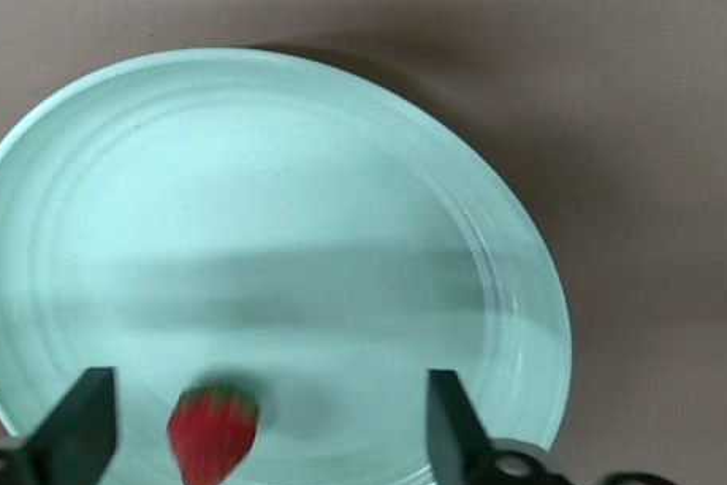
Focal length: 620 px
The strawberry seen at (213,438) is on the left or the right of the end effector? Reply in plain English.
left

how far do the fingers have to go forward to get to the strawberry seen at (213,438)
No need to be exact. Reply in plain English.
Around 4 centimeters forward.

how far do I still have to push forward to be even with the plate seen at (274,181)
No need to be exact. Reply in plain English.
Roughly 3 centimeters ahead of the tips.

